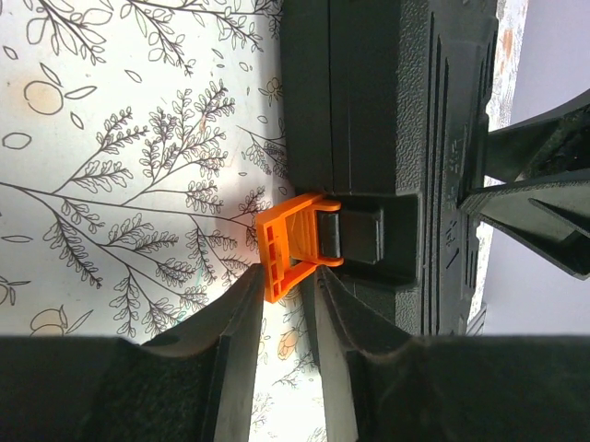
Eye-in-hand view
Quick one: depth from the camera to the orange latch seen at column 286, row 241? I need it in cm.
Roughly 15.9 cm.
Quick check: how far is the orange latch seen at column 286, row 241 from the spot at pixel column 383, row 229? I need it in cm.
Roughly 4.5 cm.
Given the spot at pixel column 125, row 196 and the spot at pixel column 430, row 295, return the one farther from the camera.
The spot at pixel column 430, row 295.
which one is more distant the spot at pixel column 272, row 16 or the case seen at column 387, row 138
The spot at pixel column 272, row 16.
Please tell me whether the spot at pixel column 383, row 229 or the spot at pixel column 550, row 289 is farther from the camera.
The spot at pixel column 550, row 289.
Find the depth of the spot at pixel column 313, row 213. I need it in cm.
Roughly 16.7 cm.
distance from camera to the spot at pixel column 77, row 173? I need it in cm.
Roughly 10.5 cm.
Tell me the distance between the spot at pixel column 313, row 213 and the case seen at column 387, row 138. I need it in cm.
Roughly 4.9 cm.
